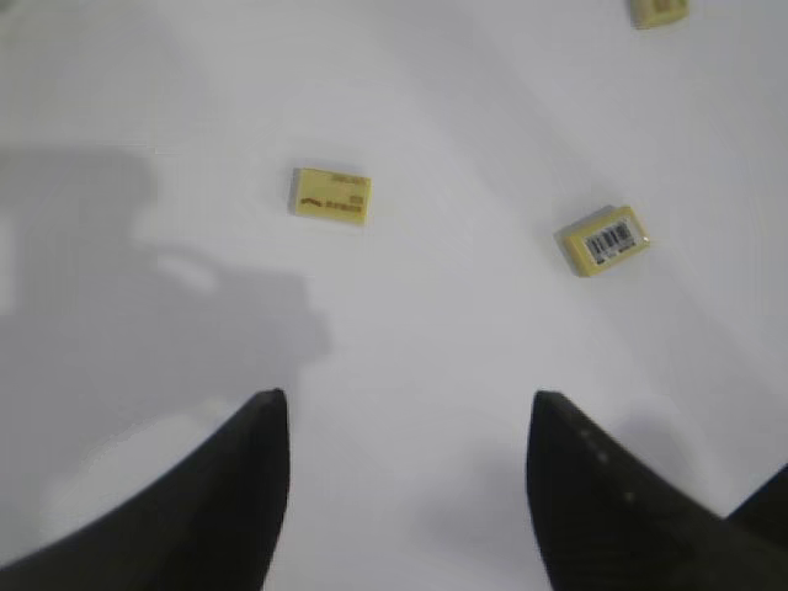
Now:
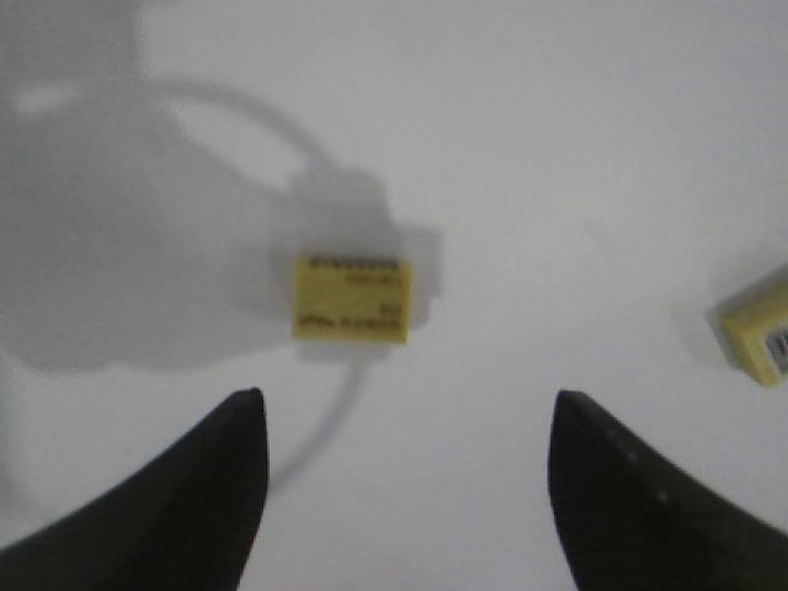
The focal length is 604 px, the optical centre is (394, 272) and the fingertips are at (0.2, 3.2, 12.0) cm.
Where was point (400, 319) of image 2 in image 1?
[362, 206]
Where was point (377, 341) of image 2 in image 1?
[347, 221]
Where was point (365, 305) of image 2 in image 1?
[341, 195]
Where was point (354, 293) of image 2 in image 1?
[335, 186]
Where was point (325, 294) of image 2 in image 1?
[317, 186]
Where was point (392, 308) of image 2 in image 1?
[357, 198]
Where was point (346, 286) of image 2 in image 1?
[331, 182]
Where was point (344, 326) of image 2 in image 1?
[327, 207]
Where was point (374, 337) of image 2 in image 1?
[346, 217]
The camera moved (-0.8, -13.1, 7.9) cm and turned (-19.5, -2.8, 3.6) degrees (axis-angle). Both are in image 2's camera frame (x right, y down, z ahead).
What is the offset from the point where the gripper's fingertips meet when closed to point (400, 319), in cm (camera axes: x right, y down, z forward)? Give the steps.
In image 1: (362, 206)
Lens distortion: small
Without the rotation = (362, 206) rotated by (19.5, 2.8, -3.6) degrees = (379, -17)
Parallax in y = -17 - 319 = -336 px
Pixels from centre = -17 - 272 = -289 px
Depth = (focal length * move down - pixels from centre * move ahead) / parallax = (604 * (-13.1) - (-289) * 7.9) / (-336) = (-7912.4 - (-2283.1)) / (-336) = -5629.3 / (-336) = 16.8 cm
Right of the camera = (x - centre x) * depth / focal length = (400 - 394) * 16.8 / 604 = 0.2 cm
Down from the camera = (y - centre y) * depth / focal length = (319 - 272) * 16.8 / 604 = 1.3 cm
From the fingertips = (right, down, depth) - fingertips = (0.2, 1.3, 16.8) - (0.2, 3.2, 12.0) = (0.0, -1.9, 4.8) cm
Between the fingers? no
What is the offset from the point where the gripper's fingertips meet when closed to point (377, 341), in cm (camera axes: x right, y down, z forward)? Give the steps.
In image 1: (347, 221)
Lens distortion: small
Without the rotation = (347, 221) rotated by (19.5, 2.8, -3.6) degrees = (364, 2)
Parallax in y = 2 - 341 = -339 px
Pixels from centre = 2 - 272 = -270 px
Depth = (focal length * move down - pixels from centre * move ahead) / parallax = (604 * (-13.1) - (-270) * 7.9) / (-339) = (-7912.4 - (-2133)) / (-339) = -5779.4 / (-339) = 17.0 cm
Right of the camera = (x - centre x) * depth / focal length = (377 - 394) * 17.0 / 604 = -0.5 cm
Down from the camera = (y - centre y) * depth / focal length = (341 - 272) * 17.0 / 604 = 1.9 cm
From the fingertips = (right, down, depth) - fingertips = (-0.5, 1.9, 17.0) - (0.2, 3.2, 12.0) = (-0.7, -1.3, 5.0) cm
Between the fingers? no
